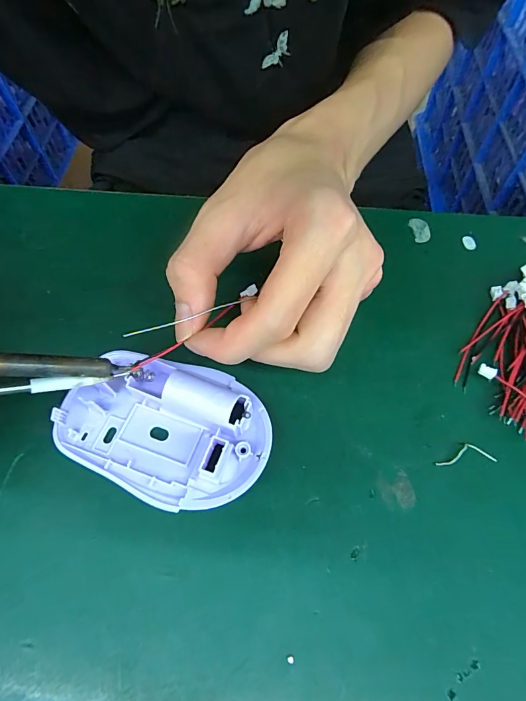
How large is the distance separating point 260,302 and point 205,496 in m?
0.082

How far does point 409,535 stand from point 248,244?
0.458 ft

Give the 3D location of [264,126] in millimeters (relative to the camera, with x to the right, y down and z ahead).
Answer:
(1, -167, 278)

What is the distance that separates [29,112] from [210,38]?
563 mm

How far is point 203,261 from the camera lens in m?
0.155

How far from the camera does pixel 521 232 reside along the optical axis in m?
0.226

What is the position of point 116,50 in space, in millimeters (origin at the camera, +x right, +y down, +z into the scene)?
(-97, -198, 247)

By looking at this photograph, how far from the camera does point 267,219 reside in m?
0.158

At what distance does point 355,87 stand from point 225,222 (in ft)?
0.421

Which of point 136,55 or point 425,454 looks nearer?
point 425,454

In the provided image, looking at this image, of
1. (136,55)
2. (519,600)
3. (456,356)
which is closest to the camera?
(519,600)

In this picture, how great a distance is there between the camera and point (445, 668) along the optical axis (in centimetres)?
13.0

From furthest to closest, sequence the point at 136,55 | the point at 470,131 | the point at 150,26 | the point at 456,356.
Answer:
the point at 470,131
the point at 136,55
the point at 150,26
the point at 456,356

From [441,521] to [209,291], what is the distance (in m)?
0.134

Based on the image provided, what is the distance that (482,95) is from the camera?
534 millimetres

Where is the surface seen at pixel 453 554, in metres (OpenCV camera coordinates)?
(0.075, 0.080, 0.147)

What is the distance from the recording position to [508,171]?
1.553ft

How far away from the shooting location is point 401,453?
166 millimetres

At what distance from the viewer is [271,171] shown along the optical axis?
0.542ft

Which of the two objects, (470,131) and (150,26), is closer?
(150,26)

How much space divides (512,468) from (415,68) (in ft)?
0.870

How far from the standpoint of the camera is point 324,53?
0.245 meters

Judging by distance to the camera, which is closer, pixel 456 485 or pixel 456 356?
pixel 456 485
